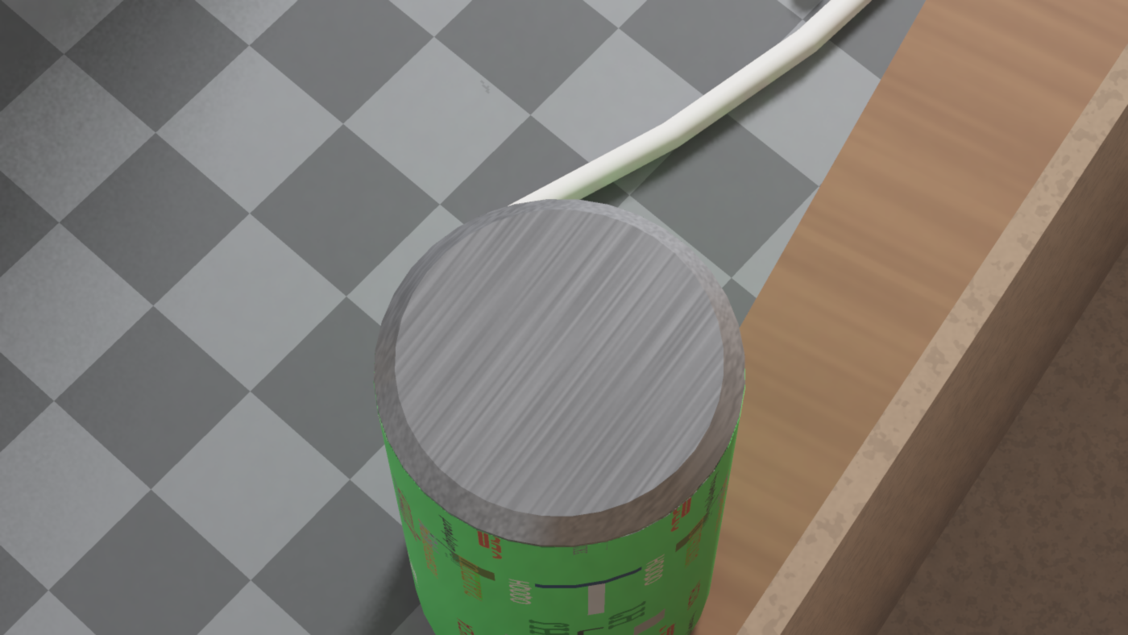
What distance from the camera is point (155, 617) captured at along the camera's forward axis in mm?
548

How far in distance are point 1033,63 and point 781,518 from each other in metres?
0.131

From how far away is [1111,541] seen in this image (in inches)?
21.68

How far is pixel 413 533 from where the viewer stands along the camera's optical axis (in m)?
0.476

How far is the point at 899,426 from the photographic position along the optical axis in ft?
1.085

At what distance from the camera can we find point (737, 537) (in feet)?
1.819

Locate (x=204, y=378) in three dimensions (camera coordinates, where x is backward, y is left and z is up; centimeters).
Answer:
(-57.0, 8.2, -1.4)

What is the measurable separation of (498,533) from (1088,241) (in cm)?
11.7

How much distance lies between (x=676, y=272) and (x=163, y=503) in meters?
0.165

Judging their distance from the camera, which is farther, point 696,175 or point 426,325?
point 696,175

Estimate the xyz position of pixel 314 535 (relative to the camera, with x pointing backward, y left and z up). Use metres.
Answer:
(-0.555, 0.055, -0.048)

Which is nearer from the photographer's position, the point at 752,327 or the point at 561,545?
the point at 561,545

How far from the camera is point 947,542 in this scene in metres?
0.551

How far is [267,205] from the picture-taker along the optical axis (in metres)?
0.586

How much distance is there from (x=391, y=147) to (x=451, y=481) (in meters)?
0.176

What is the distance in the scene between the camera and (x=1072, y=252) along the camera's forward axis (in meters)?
0.420

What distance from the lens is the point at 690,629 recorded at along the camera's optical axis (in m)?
0.537

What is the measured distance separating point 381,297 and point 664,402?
6.06 inches

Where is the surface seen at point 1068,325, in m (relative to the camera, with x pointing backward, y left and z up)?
(-0.545, -0.110, -0.002)

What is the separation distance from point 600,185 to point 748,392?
2.37 inches

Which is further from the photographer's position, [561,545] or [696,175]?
[696,175]
